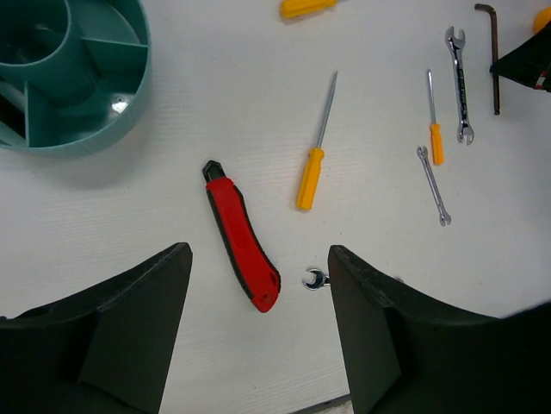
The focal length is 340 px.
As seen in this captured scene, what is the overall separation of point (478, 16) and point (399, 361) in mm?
530

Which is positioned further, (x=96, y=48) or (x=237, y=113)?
(x=237, y=113)

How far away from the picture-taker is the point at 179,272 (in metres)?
0.135

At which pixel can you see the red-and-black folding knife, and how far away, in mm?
[241, 238], 329 mm

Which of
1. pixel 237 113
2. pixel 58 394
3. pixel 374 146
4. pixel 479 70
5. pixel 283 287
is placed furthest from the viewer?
pixel 479 70

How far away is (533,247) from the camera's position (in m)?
0.488

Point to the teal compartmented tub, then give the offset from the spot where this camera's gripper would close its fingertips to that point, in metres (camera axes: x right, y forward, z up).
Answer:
[77,121], offset (-0.160, 0.134, 0.094)

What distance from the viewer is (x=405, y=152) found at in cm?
41.0

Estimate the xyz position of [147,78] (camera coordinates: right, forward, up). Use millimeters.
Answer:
(-89, 239, 96)

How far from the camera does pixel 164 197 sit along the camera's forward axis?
323 millimetres

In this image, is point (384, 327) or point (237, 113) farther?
point (237, 113)

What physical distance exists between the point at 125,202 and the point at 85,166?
46mm

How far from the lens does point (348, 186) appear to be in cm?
38.6

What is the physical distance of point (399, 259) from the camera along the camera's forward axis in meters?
0.413

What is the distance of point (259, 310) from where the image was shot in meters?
0.338

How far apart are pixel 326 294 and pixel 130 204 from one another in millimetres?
230

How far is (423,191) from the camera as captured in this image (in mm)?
421

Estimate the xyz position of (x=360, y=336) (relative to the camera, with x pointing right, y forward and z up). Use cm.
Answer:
(2.6, 9.9, -3.7)

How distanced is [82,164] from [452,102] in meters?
0.435
